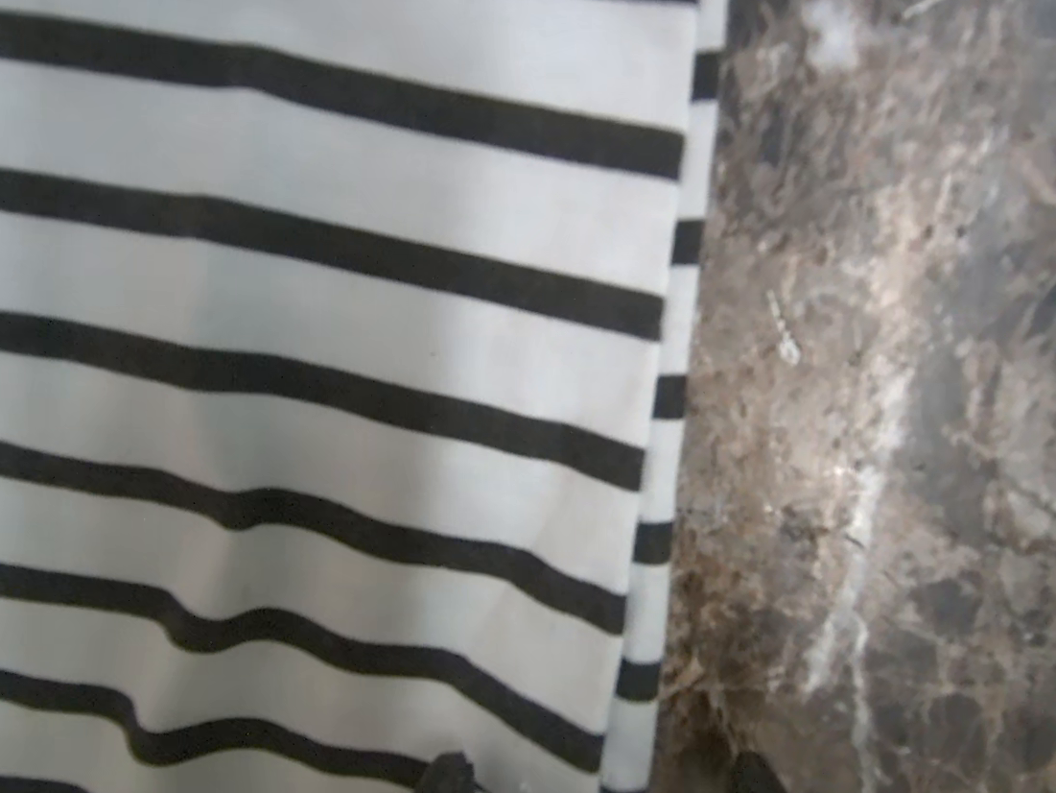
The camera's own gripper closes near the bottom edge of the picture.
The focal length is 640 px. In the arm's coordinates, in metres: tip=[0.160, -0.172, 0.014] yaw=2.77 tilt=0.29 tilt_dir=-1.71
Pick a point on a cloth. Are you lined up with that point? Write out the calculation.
Cloth: pixel (200, 167)
Spot straight below the gripper: (599, 784)
Error right in the image ≈ -0.050 m
Error up in the image ≈ 0.082 m
Image right, in the arm's axes = (cos(yaw), sin(yaw)) = (cos(2.77), sin(2.77)) = (-0.932, 0.363)
Image up, in the arm's axes = (-sin(yaw), cos(yaw)) = (-0.363, -0.932)
Move = error right · image right + error up · image up = -0.050 · (-0.932, 0.363) + 0.082 · (-0.363, -0.932) = (0.017, -0.095) m
Target = tip + move = (0.160, -0.172) + (0.017, -0.095) = (0.177, -0.267) m
Distance to move = √(0.017² + (-0.095)²) = 0.097 m
Lined up (within 0.02 m)? 0.097 ≥ 0.02, so no
